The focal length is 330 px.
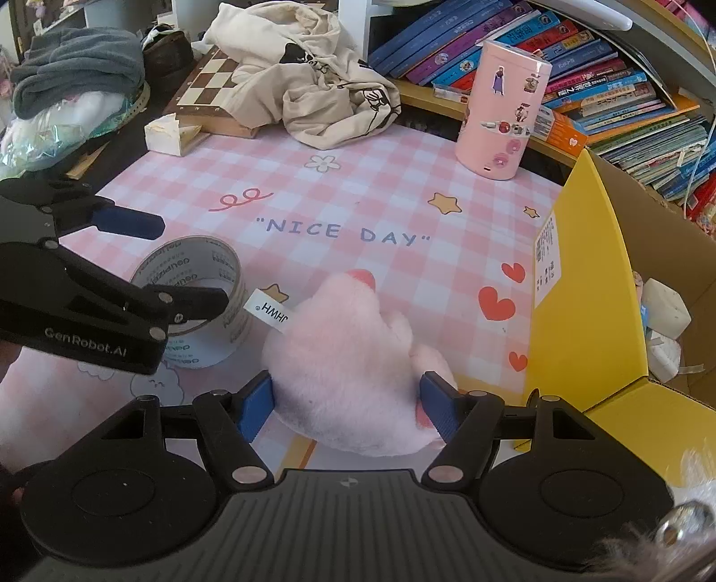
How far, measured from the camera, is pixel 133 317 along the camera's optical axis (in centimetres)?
10.8

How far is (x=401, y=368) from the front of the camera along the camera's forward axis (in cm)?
13.3

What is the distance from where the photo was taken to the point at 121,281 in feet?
0.387

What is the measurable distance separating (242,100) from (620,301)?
0.389 metres

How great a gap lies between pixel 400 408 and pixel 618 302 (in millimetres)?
120

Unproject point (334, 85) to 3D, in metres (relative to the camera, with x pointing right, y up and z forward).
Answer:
(-0.015, 0.274, 0.369)

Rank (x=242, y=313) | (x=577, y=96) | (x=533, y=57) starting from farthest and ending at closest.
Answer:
(x=577, y=96), (x=533, y=57), (x=242, y=313)

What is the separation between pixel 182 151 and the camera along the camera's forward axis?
0.362m

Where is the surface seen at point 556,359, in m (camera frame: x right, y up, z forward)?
(0.132, -0.038, 0.178)

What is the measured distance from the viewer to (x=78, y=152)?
34.6cm

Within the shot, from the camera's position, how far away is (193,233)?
0.285 meters

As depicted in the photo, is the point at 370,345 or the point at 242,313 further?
the point at 242,313

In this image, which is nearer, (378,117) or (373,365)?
(373,365)

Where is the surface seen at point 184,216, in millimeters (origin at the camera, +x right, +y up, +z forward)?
(-160, 81, 298)

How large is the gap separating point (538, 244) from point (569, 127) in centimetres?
23.4

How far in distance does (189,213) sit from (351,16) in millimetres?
335

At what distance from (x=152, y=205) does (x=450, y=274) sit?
0.310 m

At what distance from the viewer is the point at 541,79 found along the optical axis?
255 mm

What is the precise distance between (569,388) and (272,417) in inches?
6.90

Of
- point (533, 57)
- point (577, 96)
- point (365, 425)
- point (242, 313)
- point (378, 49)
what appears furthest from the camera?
point (378, 49)

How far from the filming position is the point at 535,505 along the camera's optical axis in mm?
43

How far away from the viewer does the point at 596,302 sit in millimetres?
148

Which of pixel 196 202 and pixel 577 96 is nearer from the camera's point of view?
pixel 196 202
